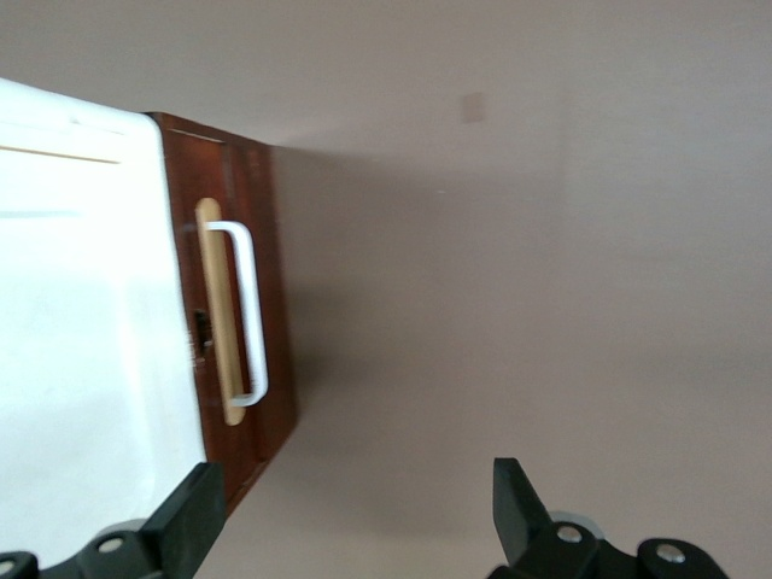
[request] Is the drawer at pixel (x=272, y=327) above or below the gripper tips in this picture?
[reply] above
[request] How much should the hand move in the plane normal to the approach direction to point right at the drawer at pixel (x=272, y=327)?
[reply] 118 mm left / 44 mm down
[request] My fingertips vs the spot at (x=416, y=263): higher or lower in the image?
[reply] lower
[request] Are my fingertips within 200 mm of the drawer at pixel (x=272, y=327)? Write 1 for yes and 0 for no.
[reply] 0
